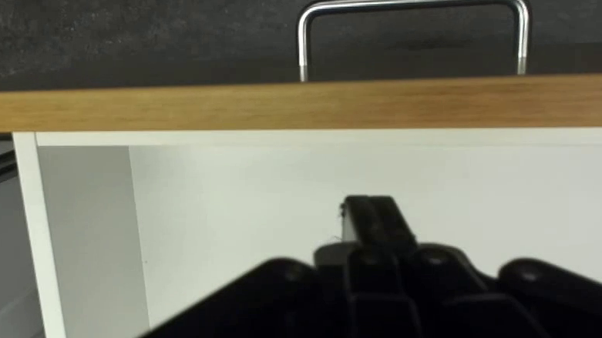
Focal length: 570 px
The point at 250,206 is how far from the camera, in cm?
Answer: 36.9
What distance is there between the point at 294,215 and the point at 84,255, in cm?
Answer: 13.1
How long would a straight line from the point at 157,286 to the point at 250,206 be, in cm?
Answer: 9.9
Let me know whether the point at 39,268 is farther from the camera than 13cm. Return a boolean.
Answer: true
